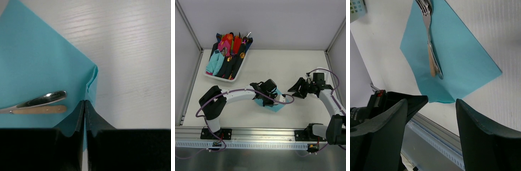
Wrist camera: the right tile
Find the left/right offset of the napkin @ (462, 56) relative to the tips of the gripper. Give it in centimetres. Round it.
5 centimetres right or so.

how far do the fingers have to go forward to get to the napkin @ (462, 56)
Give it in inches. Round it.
4 inches.

